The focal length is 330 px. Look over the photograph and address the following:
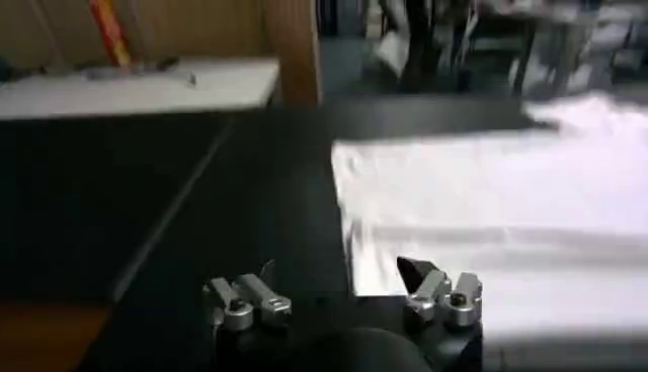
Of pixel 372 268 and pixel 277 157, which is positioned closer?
pixel 372 268

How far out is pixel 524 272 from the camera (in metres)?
0.30

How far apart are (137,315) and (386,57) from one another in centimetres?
356.8

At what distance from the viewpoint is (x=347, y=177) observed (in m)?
0.46

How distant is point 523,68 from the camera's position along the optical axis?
2423 millimetres

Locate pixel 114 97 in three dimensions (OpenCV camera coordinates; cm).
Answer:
(-54.8, -23.6, 87.9)

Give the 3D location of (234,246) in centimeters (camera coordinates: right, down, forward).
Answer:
(-9.4, 6.4, 36.0)

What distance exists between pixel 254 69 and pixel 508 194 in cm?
87.5

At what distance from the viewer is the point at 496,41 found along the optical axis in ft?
12.24

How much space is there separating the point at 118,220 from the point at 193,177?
114 millimetres

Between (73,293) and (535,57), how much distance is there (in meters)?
3.33

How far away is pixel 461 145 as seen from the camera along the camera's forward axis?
510 millimetres

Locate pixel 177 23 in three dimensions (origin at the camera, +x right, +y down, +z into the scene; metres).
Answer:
(-0.582, -0.658, 1.342)

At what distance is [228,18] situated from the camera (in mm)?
1367

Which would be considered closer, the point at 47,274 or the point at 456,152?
the point at 47,274

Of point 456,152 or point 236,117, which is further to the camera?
point 236,117

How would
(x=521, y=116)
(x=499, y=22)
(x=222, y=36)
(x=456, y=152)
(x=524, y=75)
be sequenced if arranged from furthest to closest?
(x=499, y=22) > (x=524, y=75) > (x=222, y=36) > (x=521, y=116) > (x=456, y=152)

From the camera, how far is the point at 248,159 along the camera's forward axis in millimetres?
524

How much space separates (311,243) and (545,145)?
1.261 feet

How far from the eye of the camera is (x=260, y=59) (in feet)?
3.84

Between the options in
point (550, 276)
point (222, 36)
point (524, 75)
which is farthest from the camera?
point (524, 75)

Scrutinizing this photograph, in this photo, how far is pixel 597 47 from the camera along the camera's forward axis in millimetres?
1933

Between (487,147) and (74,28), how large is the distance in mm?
1695
